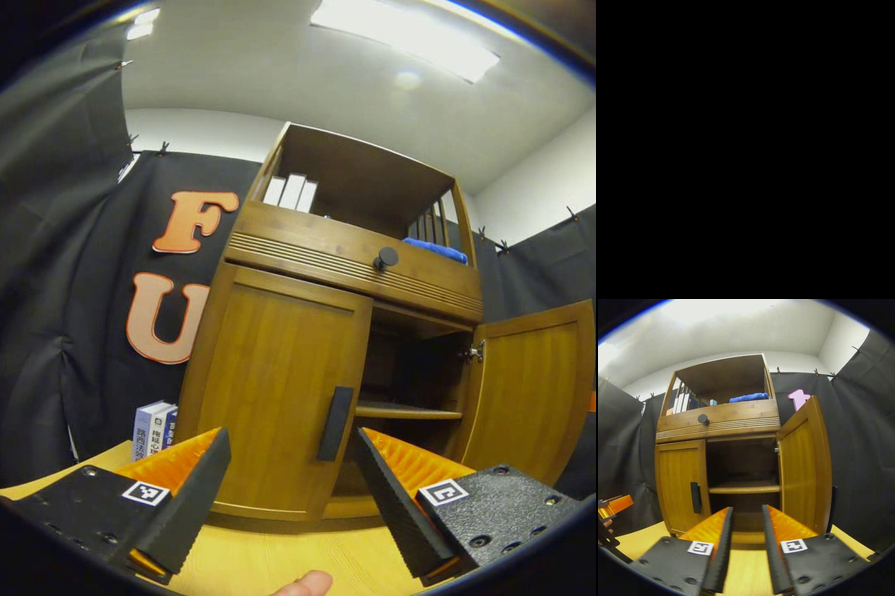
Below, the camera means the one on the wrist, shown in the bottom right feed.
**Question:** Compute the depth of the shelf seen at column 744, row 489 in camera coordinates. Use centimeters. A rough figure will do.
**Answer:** 50 centimeters

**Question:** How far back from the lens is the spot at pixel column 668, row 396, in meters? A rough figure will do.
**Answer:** 0.64 meters

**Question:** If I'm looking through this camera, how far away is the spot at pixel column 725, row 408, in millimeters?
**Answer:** 525 millimeters

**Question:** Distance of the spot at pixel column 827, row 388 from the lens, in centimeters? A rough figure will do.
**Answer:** 96 centimeters

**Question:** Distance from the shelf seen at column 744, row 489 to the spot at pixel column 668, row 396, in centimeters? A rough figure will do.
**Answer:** 72 centimeters

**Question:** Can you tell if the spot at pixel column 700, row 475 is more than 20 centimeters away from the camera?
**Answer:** yes

